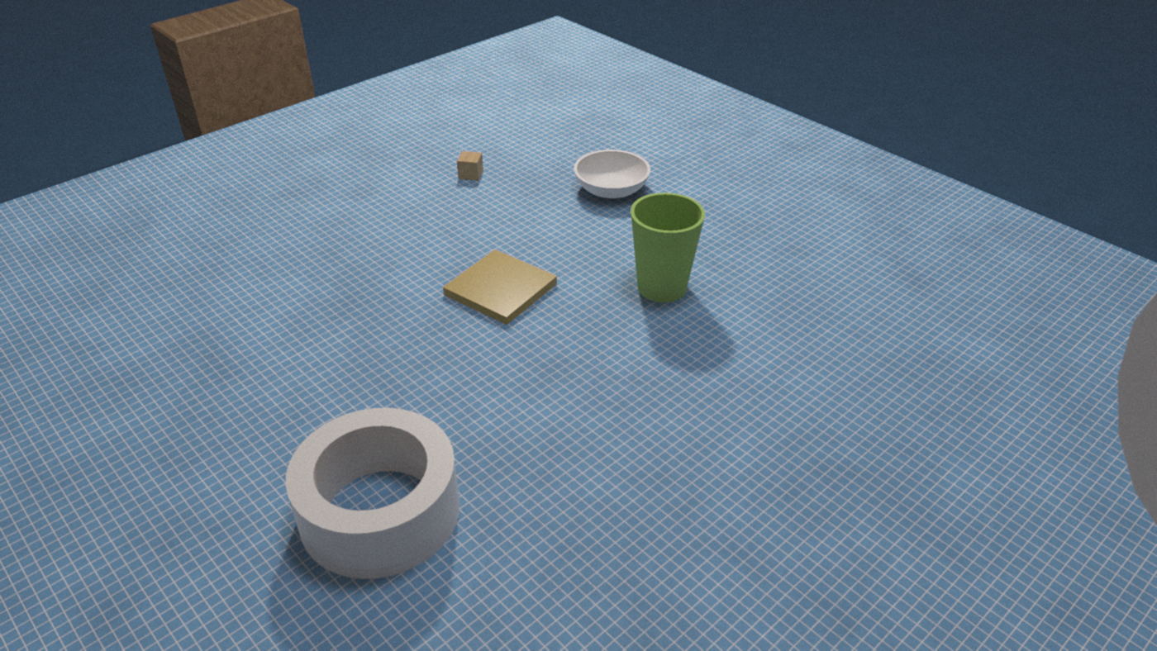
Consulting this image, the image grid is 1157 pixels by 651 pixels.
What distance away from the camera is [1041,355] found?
0.773 m

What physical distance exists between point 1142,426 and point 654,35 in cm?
281.5

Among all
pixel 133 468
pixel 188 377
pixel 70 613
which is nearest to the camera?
pixel 70 613

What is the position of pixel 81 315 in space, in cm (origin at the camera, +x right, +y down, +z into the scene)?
(-44.5, -0.9, 81.2)

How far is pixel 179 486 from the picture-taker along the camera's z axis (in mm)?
660

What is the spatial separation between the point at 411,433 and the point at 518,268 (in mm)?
259

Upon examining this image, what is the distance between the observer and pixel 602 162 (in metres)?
0.999

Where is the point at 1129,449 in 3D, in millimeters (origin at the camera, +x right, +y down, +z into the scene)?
(201, 45, 331)

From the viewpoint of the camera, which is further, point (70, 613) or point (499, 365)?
point (499, 365)

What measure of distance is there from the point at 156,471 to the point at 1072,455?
68.5 cm

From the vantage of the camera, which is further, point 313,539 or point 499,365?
point 499,365

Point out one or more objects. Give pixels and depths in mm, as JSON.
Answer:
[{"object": "bowl", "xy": [611, 173], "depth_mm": 998}, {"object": "tile", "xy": [500, 286], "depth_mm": 831}]

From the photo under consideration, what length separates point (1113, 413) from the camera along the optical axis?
28.35 inches

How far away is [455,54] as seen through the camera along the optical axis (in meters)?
1.257

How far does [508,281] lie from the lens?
83.7 centimetres

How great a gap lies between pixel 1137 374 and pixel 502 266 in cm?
60.0

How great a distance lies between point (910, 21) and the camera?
10.040 ft

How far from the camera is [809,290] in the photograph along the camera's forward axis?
0.844 meters
